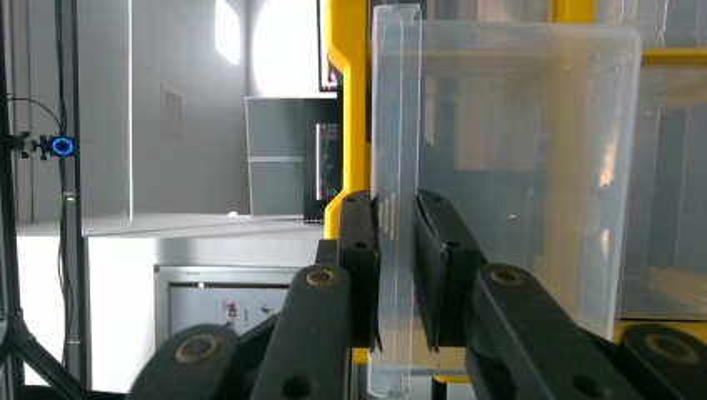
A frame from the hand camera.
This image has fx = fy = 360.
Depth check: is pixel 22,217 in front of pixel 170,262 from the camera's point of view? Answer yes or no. No
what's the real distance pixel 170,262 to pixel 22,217 About 0.95 metres
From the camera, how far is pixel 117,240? About 1.37 metres
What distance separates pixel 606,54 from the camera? About 0.10 metres
